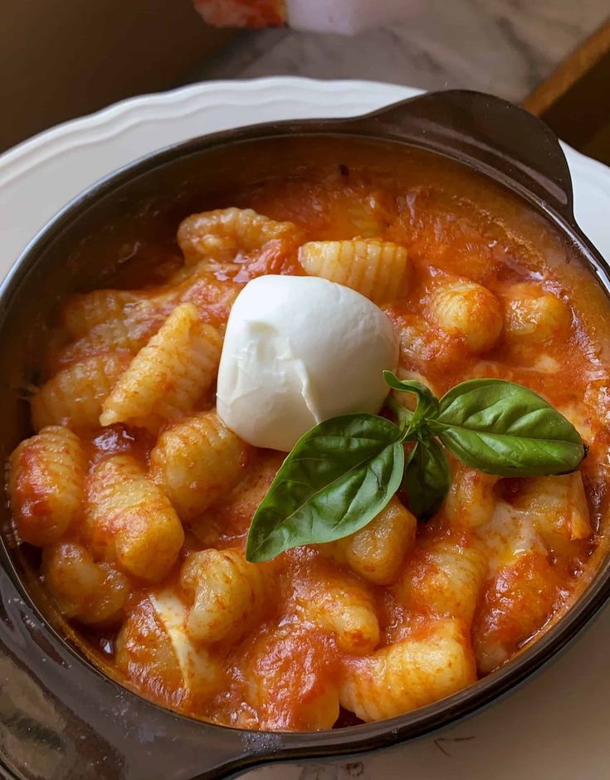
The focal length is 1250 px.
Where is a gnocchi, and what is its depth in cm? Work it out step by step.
Position in the image: (166, 372)
Edges: (111, 424), (209, 326)
Size in the image = √((209 - 111)² + (424 - 326)²) = 139 px
Real size ≈ 3.3 cm
Depth = focal length × real size / size in the image = 1250 × 3.3 / 139 = 29.7 cm
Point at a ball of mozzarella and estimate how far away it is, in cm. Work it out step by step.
Position in the image: (301, 358)
Edges: (218, 408), (379, 310)
Size in the image = √((379 - 218)² + (408 - 310)²) = 188 px
Real size ≈ 4.5 cm
Depth = focal length × real size / size in the image = 1250 × 4.5 / 188 = 29.9 cm
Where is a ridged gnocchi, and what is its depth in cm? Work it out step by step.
Position in the image: (409, 673)
Edges: (341, 703), (469, 646)
Size in the image = √((469 - 341)² + (703 - 646)²) = 140 px
Real size ≈ 2.9 cm
Depth = focal length × real size / size in the image = 1250 × 2.9 / 140 = 25.9 cm
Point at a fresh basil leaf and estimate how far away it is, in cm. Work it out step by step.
Position in the image: (329, 485)
Edges: (246, 555), (397, 426)
Size in the image = √((397 - 246)² + (555 - 426)²) = 199 px
Real size ≈ 4.4 cm
Depth = focal length × real size / size in the image = 1250 × 4.4 / 199 = 27.6 cm
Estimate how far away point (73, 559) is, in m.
0.283
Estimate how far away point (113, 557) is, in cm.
28.1
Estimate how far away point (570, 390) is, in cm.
30.8
